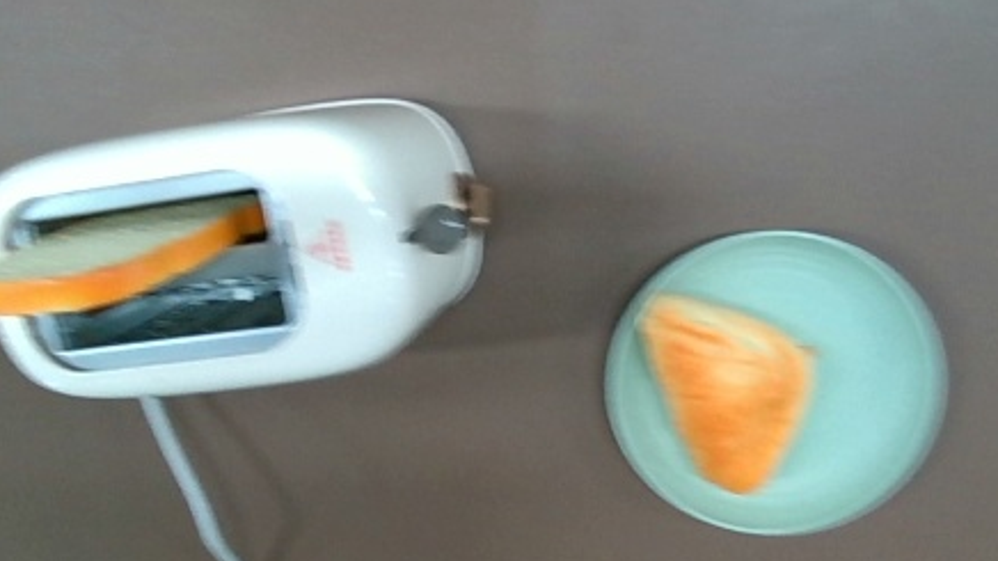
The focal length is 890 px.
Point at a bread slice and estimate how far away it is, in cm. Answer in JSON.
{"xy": [733, 376], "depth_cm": 52.7}
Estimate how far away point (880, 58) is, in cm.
51.1
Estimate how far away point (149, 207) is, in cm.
43.8
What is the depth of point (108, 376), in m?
0.449
